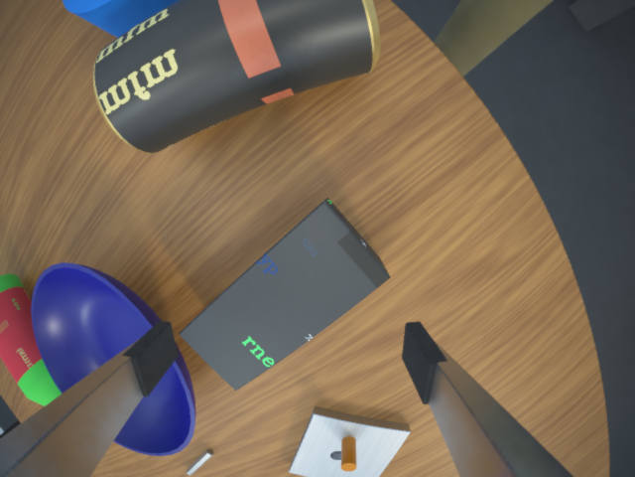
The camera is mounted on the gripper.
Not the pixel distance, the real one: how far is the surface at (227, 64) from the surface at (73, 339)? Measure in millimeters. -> About 236 mm
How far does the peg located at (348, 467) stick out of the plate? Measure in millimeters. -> About 25 mm
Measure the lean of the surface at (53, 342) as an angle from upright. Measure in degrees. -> About 30°
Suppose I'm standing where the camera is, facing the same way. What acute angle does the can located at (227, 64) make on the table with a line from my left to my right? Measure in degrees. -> About 17°
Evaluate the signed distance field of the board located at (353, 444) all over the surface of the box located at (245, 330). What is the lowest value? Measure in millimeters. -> About 54 mm
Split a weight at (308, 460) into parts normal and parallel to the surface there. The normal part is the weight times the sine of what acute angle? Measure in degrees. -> About 90°
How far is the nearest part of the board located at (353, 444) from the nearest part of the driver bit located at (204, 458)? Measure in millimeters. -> About 66 mm
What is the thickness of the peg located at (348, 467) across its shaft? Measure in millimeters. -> About 10 mm
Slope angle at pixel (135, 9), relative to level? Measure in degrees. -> About 90°
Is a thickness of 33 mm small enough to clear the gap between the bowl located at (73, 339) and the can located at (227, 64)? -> Yes
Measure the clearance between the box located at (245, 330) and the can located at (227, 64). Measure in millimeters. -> About 50 mm
